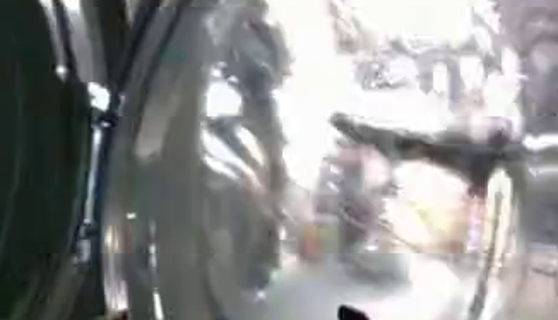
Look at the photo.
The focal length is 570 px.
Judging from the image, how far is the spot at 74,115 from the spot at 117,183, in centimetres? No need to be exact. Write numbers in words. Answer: Eight centimetres
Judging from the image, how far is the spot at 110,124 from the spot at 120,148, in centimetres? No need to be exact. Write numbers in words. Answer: Three centimetres
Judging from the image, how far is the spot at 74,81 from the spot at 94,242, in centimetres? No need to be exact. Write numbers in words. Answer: Sixteen centimetres
